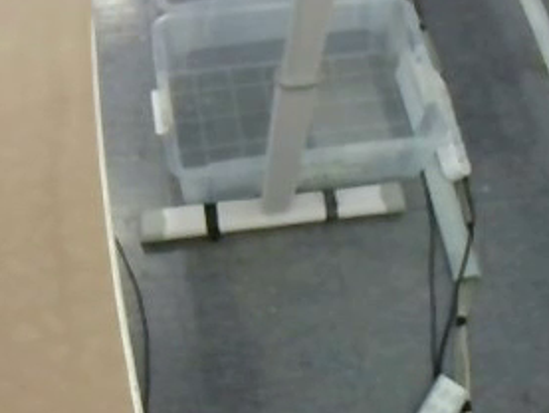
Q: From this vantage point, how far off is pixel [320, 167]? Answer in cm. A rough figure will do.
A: 133
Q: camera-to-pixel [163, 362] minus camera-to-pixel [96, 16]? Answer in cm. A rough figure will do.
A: -34
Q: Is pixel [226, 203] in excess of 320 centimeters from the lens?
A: No
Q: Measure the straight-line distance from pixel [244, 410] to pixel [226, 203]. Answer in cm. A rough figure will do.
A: 39
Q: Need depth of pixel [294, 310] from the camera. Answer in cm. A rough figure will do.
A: 130
